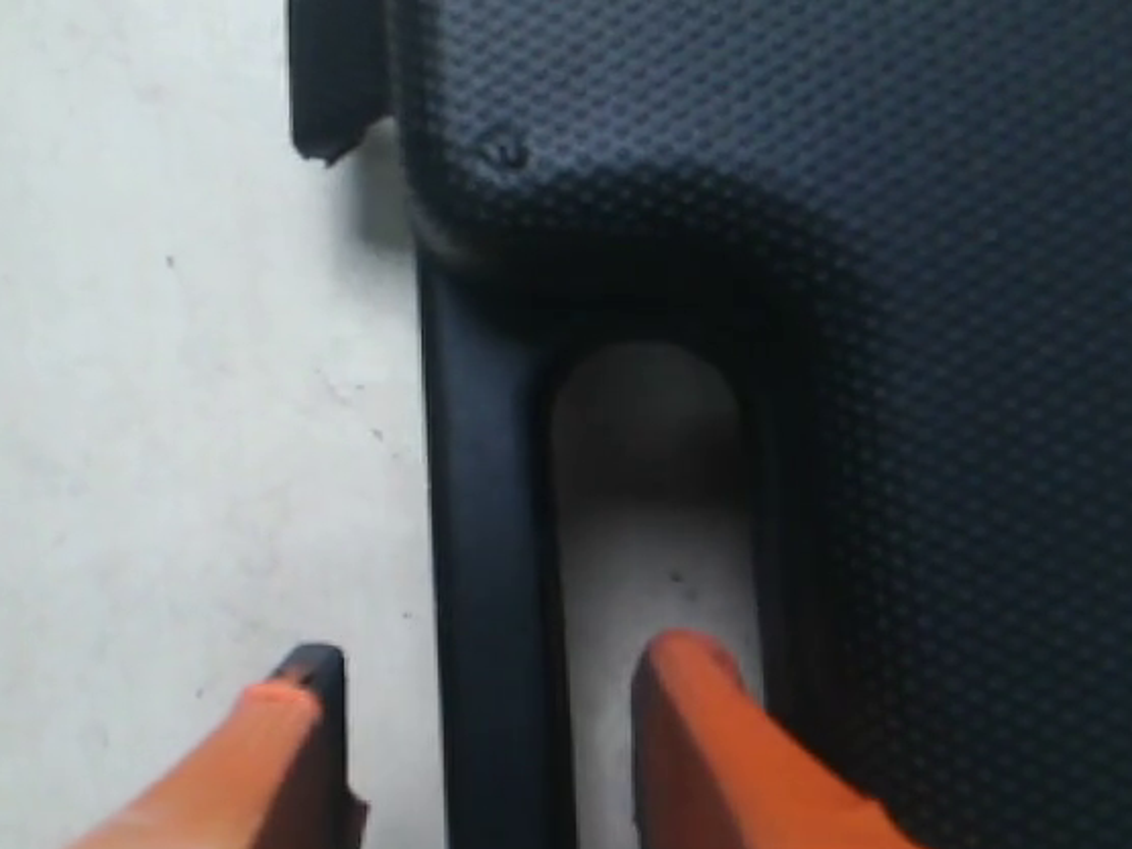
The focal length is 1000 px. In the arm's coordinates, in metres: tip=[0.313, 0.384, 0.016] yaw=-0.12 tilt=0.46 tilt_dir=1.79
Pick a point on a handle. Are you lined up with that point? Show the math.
Handle: pixel (495, 512)
Going straight down, the gripper lands at: (497, 710)
Gap right in the image ~ 0.002 m
Gap up in the image ~ 0.023 m
Image right, in the arm's axes = (cos(yaw), sin(yaw)) = (cos(-0.12), sin(-0.12)) = (0.993, -0.120)
Image up, in the arm's axes = (-sin(yaw), cos(yaw)) = (0.120, 0.993)
Move = gap right * image right + gap up * image up = 0.002 * (0.993, -0.120) + 0.023 * (0.120, 0.993) = (0.005, 0.023) m
New position = tip + move = (0.313, 0.384) + (0.005, 0.023) = (0.318, 0.407) m
Length of the move = sqrt(0.005**2 + 0.023**2) = 0.024 m
Lined up (within 0.02 m)? 0.024 >= 0.02, so no
